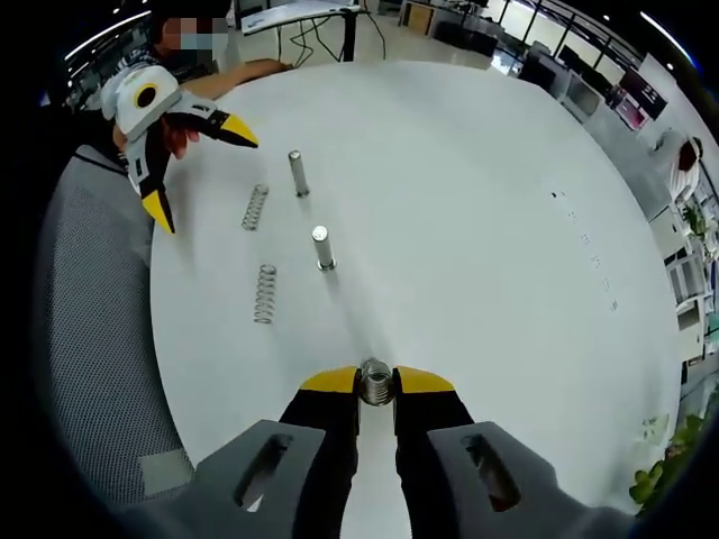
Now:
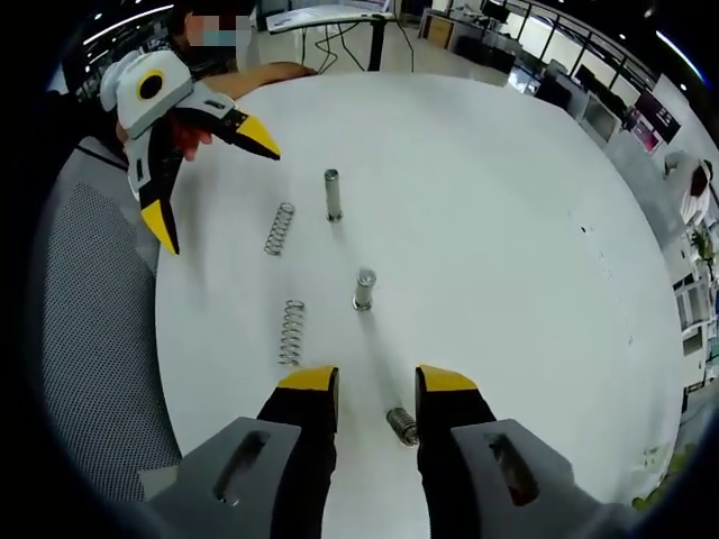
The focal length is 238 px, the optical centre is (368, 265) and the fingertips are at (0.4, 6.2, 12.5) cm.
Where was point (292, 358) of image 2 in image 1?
[265, 316]
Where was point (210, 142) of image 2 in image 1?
[198, 139]
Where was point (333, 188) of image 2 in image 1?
[297, 167]
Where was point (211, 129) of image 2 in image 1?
[198, 128]
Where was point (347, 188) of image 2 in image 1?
[315, 168]
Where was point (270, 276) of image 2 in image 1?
[246, 248]
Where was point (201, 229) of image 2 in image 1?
[190, 214]
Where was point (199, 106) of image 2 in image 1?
[187, 110]
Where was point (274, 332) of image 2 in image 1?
[251, 297]
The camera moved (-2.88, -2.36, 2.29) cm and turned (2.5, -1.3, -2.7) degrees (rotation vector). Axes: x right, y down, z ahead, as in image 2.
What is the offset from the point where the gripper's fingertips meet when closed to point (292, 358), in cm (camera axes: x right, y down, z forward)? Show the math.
Same point in image 1: (265, 316)
Lens distortion: too large to triangulate
Depth ≈ 17.2 cm
Right of the camera ≈ -6.0 cm
Down from the camera ≈ 7.4 cm
Offset = (right, down, depth) - fingertips = (-6.0, 7.4, 17.2) - (0.4, 6.2, 12.5) = (-6.4, 1.2, 4.7) cm
Would the fingertips close on that exact spot? no
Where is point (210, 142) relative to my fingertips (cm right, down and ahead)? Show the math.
Same point in image 1: (198, 139)
Lens distortion: too large to triangulate
Depth ≈ 18.5 cm
Right of the camera ≈ -16.6 cm
Down from the camera ≈ -13.0 cm
Offset = (right, down, depth) - fingertips = (-16.6, -13.0, 18.5) - (0.4, 6.2, 12.5) = (-17.0, -19.2, 6.0) cm
Would the fingertips close on that exact spot? no
